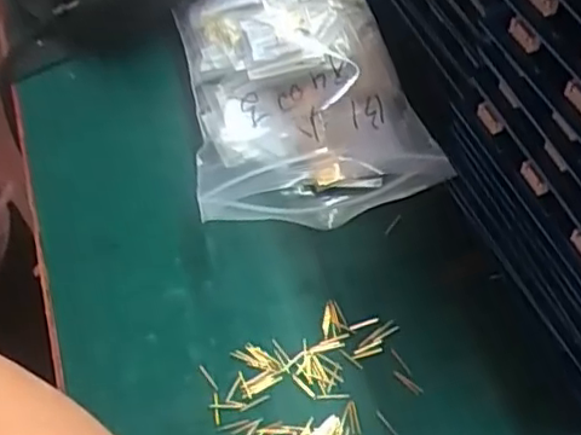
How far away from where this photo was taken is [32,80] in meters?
0.538

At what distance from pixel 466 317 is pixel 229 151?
6.52 inches

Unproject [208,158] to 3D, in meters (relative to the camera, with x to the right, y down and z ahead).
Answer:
(-0.048, -0.035, 0.433)

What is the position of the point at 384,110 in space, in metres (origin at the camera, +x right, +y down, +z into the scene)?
(0.055, -0.062, 0.420)

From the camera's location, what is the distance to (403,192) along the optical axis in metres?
0.410

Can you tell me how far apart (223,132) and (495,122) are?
16.5cm

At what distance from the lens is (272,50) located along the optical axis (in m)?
0.454

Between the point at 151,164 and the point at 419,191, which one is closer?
the point at 419,191

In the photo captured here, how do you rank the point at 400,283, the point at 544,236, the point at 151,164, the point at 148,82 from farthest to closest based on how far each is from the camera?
the point at 148,82 > the point at 151,164 > the point at 400,283 > the point at 544,236

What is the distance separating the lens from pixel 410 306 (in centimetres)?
39.2

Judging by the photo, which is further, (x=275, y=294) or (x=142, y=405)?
(x=275, y=294)

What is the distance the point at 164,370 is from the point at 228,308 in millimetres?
46

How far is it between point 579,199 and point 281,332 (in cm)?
17.1

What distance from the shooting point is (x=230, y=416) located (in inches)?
14.21

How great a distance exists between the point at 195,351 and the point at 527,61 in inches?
8.53

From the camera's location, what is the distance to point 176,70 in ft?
1.620

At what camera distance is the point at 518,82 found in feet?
1.060

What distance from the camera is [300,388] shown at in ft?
1.202

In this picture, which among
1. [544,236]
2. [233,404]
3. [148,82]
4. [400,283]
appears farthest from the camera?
[148,82]

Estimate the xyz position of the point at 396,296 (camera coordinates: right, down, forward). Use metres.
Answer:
(0.058, 0.043, 0.398)

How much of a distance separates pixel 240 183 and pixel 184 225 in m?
0.048

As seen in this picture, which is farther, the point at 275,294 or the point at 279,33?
the point at 279,33

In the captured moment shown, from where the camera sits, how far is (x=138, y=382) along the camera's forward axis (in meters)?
0.376
